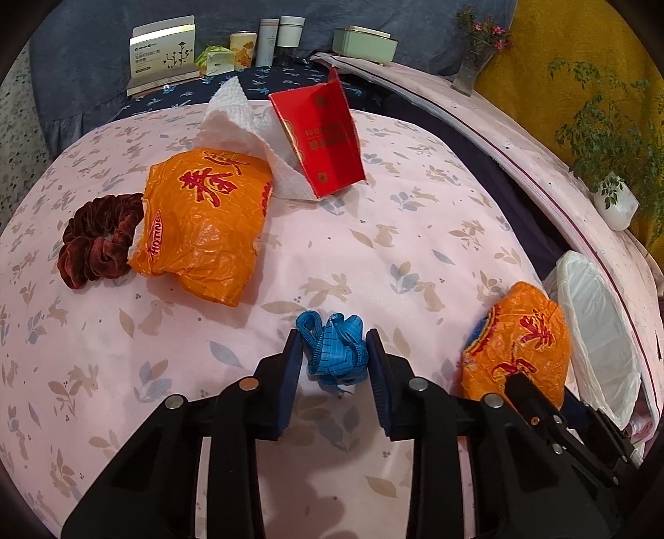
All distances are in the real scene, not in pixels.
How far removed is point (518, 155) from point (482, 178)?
0.185 metres

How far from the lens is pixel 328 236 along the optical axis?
0.574ft

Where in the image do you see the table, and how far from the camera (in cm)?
(415,231), 19.7 cm

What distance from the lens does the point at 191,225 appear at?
0.104m

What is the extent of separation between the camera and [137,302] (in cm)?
11.9

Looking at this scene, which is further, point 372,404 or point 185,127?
point 185,127

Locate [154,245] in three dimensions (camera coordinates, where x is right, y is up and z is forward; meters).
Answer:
(-0.091, 0.012, 0.107)

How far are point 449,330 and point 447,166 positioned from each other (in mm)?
229

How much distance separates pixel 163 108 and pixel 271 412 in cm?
56.7

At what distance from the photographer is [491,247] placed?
0.208 meters

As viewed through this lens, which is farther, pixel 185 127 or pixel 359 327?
pixel 185 127

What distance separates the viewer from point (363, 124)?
316mm

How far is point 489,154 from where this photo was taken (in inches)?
14.35

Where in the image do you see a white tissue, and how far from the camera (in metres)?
(245, 128), 0.119 metres

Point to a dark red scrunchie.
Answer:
(95, 240)

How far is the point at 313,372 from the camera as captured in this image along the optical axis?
0.106 m

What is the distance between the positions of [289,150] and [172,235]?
10.3cm

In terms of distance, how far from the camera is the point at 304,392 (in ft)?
0.369

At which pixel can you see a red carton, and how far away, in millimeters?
(320, 137), 174 millimeters

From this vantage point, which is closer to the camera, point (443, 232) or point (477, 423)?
point (477, 423)

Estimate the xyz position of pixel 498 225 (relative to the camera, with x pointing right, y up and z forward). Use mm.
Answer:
(176, 47, 228)
